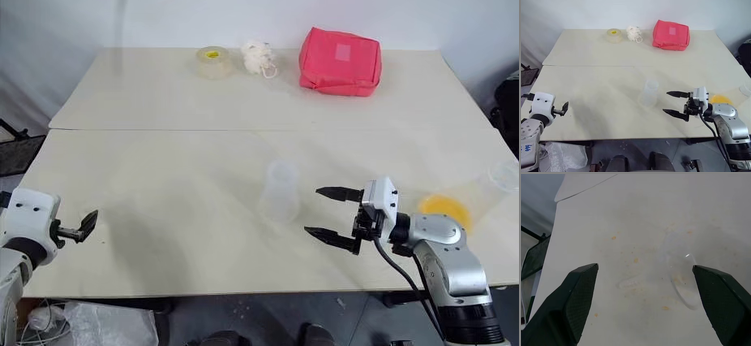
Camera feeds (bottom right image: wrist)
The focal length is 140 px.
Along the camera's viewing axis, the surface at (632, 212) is 9.8 inches out.
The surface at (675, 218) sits 7.9 inches from the camera.
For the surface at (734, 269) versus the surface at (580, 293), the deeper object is the surface at (734, 269).
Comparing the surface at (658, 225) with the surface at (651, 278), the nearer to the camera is the surface at (651, 278).
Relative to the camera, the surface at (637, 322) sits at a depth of 6.0 inches.
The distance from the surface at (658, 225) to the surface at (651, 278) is 3.3 inches.
